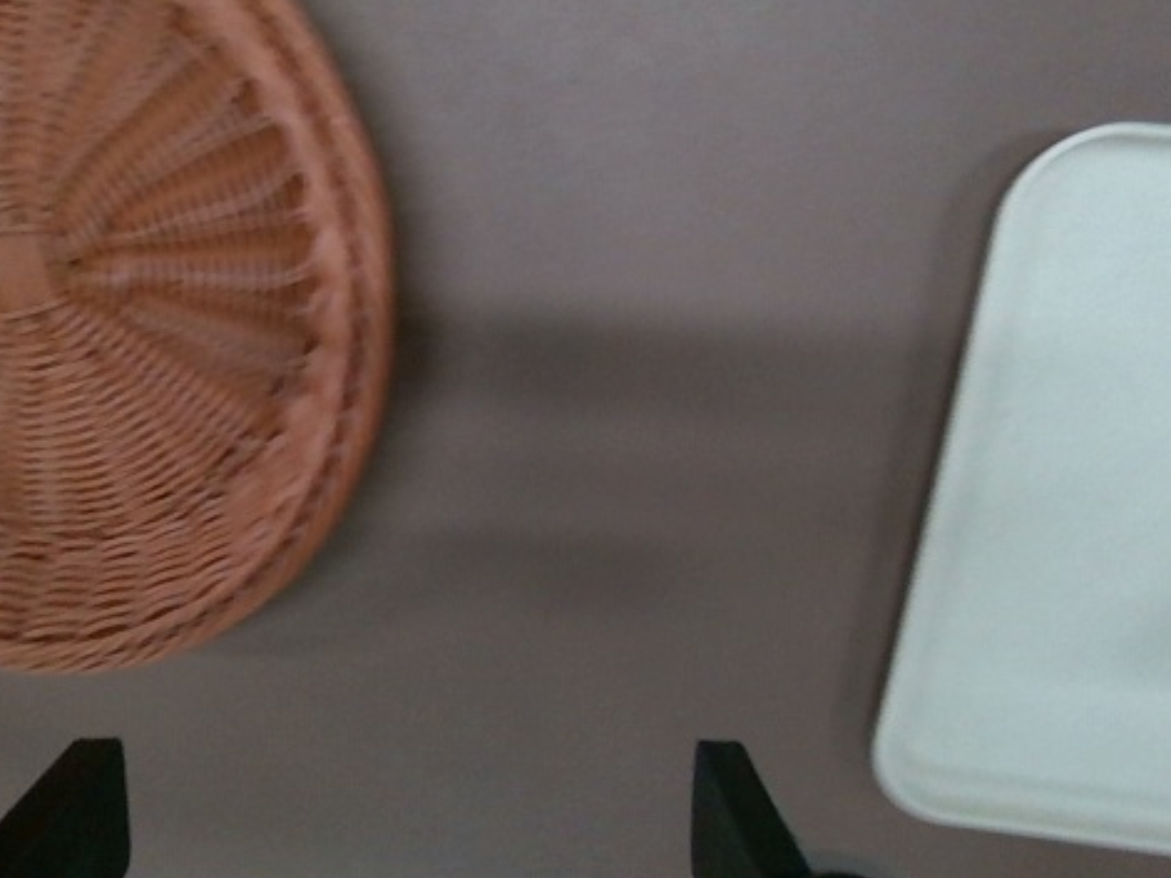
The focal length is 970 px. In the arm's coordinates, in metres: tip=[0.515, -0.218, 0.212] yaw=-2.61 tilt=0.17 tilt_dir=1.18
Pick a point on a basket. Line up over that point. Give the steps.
Basket: at (13, 254)
Going straight down, the gripper lands at: (527, 432)
Offset right in the picture ≈ -0.191 m
Offset up in the picture ≈ 0.070 m
Picture right, in the arm's axes = (cos(yaw), sin(yaw)) = (cos(-2.61), sin(-2.61)) = (-0.862, -0.507)
Picture up, in the arm's axes = (-sin(yaw), cos(yaw)) = (0.507, -0.862)
Move = offset right · picture right + offset up · picture up = -0.191 · (-0.862, -0.507) + 0.070 · (0.507, -0.862) = (0.200, 0.036) m
Target = tip + move = (0.515, -0.218) + (0.200, 0.036) = (0.715, -0.182) m
Length of the move = √(0.200² + 0.036²) = 0.203 m
Lined up before moving (within 0.02 m)? 0.203 ≥ 0.02, so no
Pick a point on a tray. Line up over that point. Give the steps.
Tray: at (1117, 503)
Going straight down, the gripper lands at: (527, 432)
Offset right in the picture ≈ 0.215 m
Offset up in the picture ≈ -0.022 m
Picture right, in the arm's axes = (cos(yaw), sin(yaw)) = (cos(-2.61), sin(-2.61)) = (-0.862, -0.507)
Picture up, in the arm's axes = (-sin(yaw), cos(yaw)) = (0.507, -0.862)
Move = offset right · picture right + offset up · picture up = 0.215 · (-0.862, -0.507) + (-0.022) · (0.507, -0.862) = (-0.196, -0.090) m
Target = tip + move = (0.515, -0.218) + (-0.196, -0.090) = (0.319, -0.308) m
Length of the move = √((-0.196)² + (-0.090)²) = 0.216 m
Lined up before moving (within 0.02 m)? 0.216 ≥ 0.02, so no
